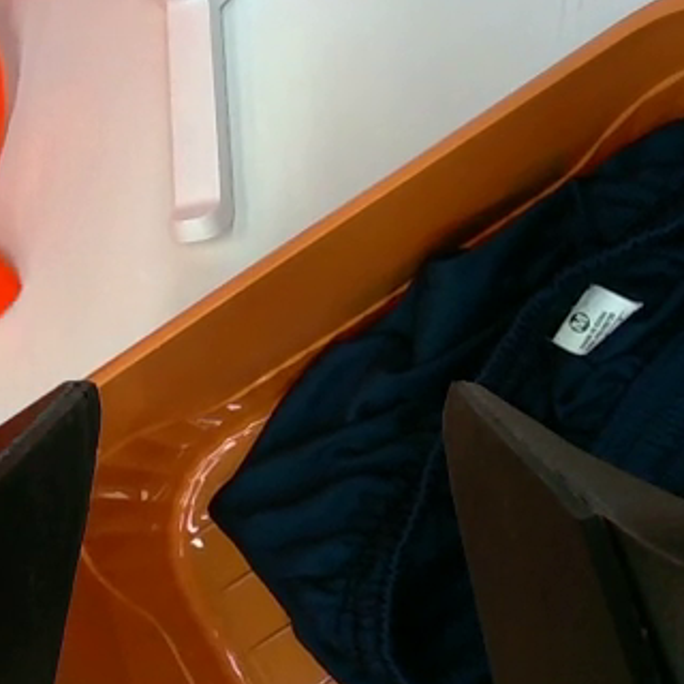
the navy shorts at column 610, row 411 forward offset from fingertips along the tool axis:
11 centimetres
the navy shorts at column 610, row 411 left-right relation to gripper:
right
